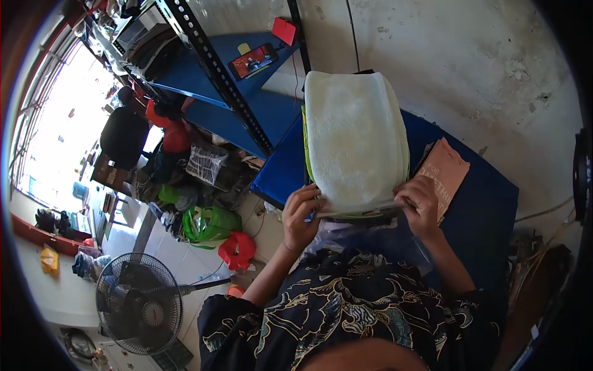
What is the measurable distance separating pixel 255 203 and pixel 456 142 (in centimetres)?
139.7

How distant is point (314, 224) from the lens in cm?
34.3

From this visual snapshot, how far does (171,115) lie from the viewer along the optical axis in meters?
1.208

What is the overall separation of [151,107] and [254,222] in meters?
1.302

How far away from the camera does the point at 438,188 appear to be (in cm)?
48.6

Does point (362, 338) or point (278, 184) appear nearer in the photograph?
point (362, 338)

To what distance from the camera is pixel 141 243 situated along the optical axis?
146.2cm

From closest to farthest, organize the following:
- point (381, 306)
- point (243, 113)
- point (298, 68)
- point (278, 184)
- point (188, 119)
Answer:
point (381, 306) → point (243, 113) → point (278, 184) → point (298, 68) → point (188, 119)

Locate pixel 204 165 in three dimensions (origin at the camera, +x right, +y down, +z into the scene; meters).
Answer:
(-0.628, -0.076, 1.162)

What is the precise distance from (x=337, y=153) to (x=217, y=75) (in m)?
0.362

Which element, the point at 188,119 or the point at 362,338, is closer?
the point at 362,338

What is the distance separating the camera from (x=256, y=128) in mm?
641

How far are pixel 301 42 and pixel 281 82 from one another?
15.83 inches

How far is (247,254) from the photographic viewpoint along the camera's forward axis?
4.165 ft

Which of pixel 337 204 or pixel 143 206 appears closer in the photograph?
pixel 337 204

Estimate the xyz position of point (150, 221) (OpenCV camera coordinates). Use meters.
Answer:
(-1.672, 0.498, 1.621)

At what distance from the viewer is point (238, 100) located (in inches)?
19.98

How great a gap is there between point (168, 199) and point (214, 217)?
0.423 meters

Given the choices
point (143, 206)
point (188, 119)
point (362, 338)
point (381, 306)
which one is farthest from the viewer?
point (143, 206)

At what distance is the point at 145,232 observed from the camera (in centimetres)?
154.0

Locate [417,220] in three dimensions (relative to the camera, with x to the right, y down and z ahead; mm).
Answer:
(199, 72, 269)

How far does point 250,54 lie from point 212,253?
1.466 metres

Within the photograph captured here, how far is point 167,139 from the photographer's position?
123.8 cm
